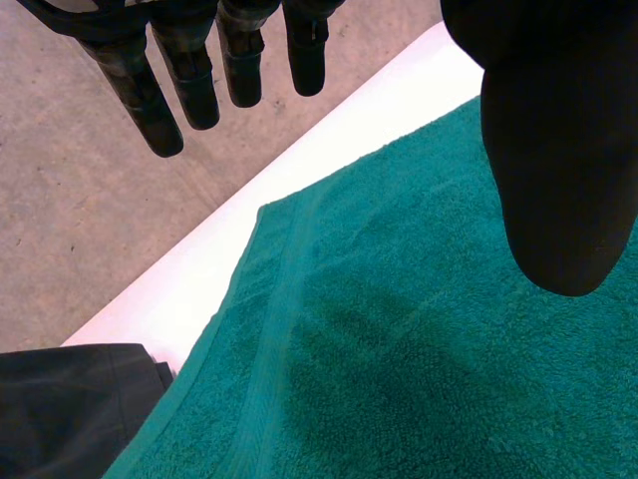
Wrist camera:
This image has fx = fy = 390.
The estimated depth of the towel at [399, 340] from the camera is 219 mm.
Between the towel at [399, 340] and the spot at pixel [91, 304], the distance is 578 mm.
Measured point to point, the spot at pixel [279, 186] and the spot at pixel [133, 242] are 264 mm apart.
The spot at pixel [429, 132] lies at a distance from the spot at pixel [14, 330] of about 646 mm.
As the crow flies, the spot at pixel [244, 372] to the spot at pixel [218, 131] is 515 mm.
